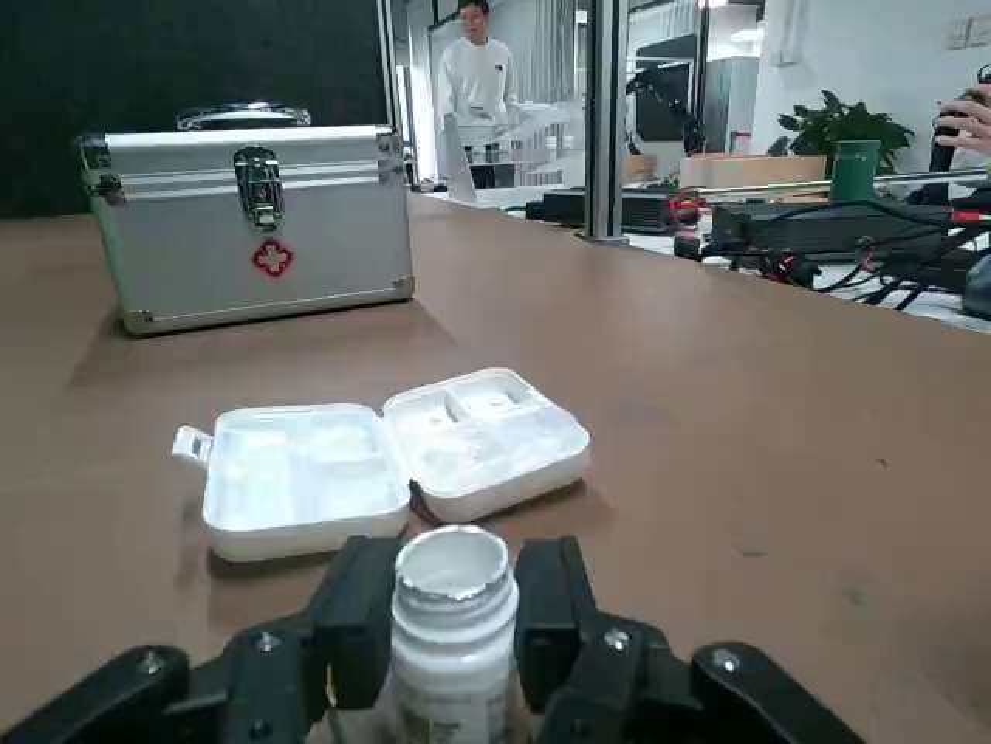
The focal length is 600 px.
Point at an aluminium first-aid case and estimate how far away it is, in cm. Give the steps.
Position in the image: (250, 217)
Edge pixels: (103, 236), (406, 208)
Size in the image = sqrt((406 - 103)^2 + (236 - 208)^2) = 304 px
True size: about 24.1 cm
Depth = focal length * true size / size in the image = 600 * 24.1 / 304 = 47.6 cm
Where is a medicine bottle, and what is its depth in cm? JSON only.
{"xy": [451, 628], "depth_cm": 12.3}
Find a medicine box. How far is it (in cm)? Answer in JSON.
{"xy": [389, 456], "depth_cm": 26.6}
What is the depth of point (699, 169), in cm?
137.4
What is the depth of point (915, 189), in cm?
102.4
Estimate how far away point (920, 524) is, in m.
0.229
